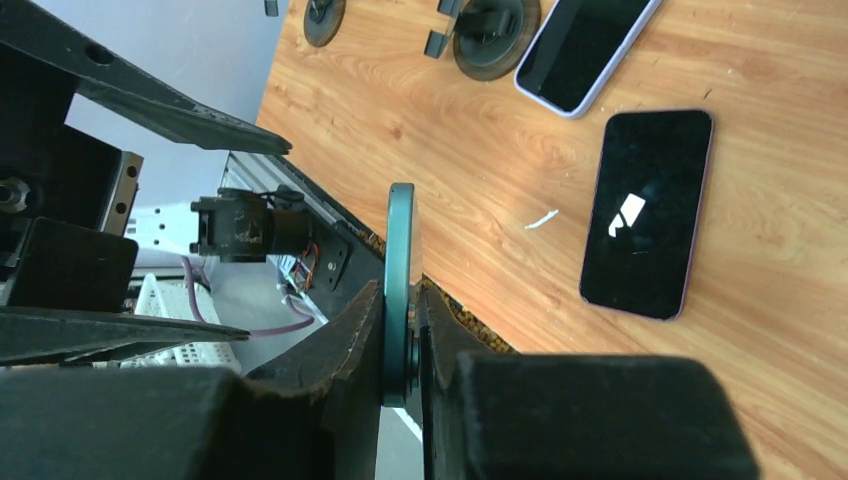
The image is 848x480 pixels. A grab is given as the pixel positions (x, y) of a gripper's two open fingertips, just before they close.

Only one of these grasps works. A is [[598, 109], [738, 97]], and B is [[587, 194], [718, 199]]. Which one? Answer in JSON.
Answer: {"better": "B", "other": "slips"}

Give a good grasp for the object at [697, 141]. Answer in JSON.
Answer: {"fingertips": [[583, 209], [717, 222]]}

